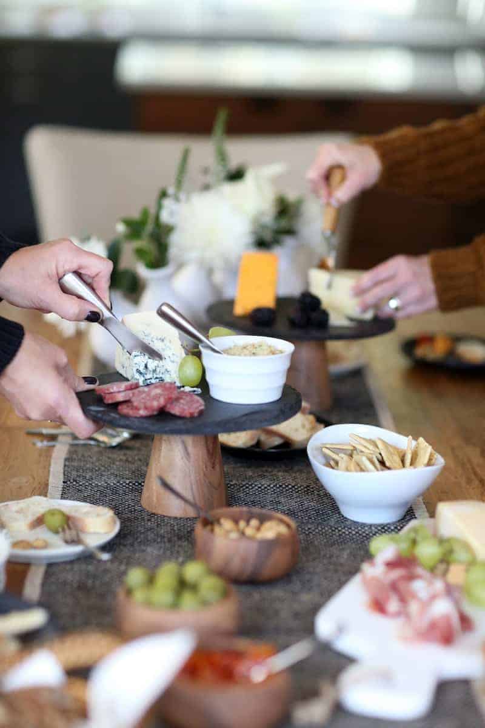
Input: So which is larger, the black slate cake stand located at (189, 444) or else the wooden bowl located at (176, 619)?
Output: The black slate cake stand
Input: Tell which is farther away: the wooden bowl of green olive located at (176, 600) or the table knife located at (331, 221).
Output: The table knife
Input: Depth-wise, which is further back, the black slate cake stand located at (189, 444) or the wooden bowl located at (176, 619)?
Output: The black slate cake stand
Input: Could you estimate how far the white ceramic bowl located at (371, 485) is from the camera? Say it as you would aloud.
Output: Five feet
